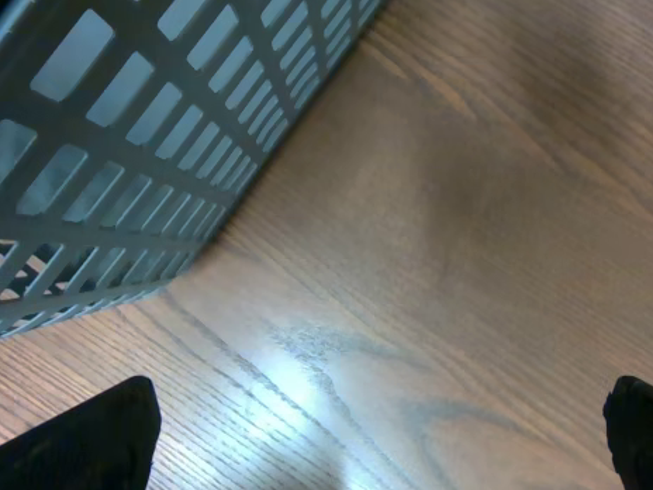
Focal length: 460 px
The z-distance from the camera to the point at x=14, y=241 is 15.9 centimetres.
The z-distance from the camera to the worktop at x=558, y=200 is 33.2 centimetres.
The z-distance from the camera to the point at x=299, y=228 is 35.9 centimetres.
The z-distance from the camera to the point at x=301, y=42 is 24.5 centimetres.
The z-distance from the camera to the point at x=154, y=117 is 17.7 centimetres.
